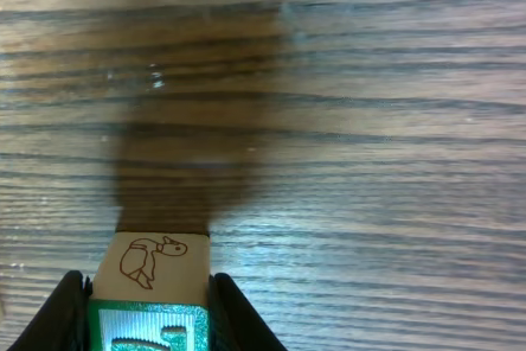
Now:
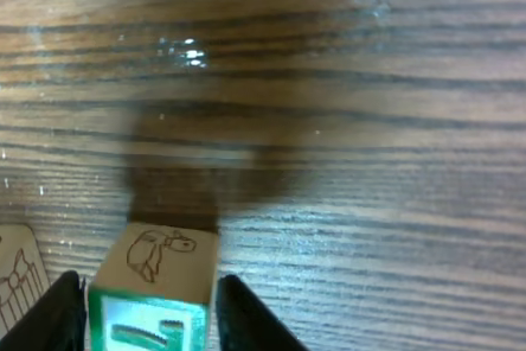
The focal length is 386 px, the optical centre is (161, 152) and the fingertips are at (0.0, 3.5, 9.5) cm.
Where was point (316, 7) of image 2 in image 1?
[241, 34]
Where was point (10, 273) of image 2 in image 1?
out of view
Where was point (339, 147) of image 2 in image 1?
[276, 161]
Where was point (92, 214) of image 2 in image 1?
[42, 235]
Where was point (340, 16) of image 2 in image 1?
[263, 42]
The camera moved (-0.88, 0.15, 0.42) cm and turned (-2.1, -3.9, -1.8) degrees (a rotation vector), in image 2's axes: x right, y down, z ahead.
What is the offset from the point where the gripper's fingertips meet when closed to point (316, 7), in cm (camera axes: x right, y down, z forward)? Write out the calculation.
Match in image 1: (241, 34)
Lens distortion: small
Without the rotation = (241, 34) rotated by (2.1, 3.9, 1.8) degrees = (274, 19)
Disparity in x = 274 − 316 = -42 px
Pixels from centre = 274 − 161 = 113 px
Depth = (focal length × move right − pixels from centre × move ahead) ÷ disparity = (386 × (-0.88) − 113 × 0.42) ÷ (-42) = (-339.68 − 47.46) ÷ (-42) = -387.14 ÷ (-42) = 9.2 cm
Right of the camera = (x − centre x) × depth ÷ focal length = (316 − 161) × 9.2 ÷ 386 = 3.7 cm
Down from the camera = (y − centre y) × depth ÷ focal length = (7 − 152) × 9.2 ÷ 386 = -3.5 cm
Offset = (right, down, depth) − fingertips = (3.7, -3.5, 9.2) − (0.0, 3.5, 9.5) = (3.7, -7.0, -0.3) cm
If I closed now, would that point be between the fingertips? no
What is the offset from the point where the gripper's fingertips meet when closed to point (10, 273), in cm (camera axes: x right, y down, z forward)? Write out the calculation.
Match in image 1: out of view, so can't triangulate
Depth by eye ≈ 11.9 cm
Right of the camera = (x − centre x) × depth ÷ focal length = (10 − 161) × 11.9 ÷ 386 = -4.7 cm
Down from the camera = (y − centre y) × depth ÷ focal length = (273 − 152) × 11.9 ÷ 386 = 3.7 cm
Offset = (right, down, depth) − fingertips = (-4.7, 3.7, 11.9) − (0.0, 3.5, 9.5) = (-4.7, 0.2, 2.4) cm
If I closed now, would that point be between the fingertips? no
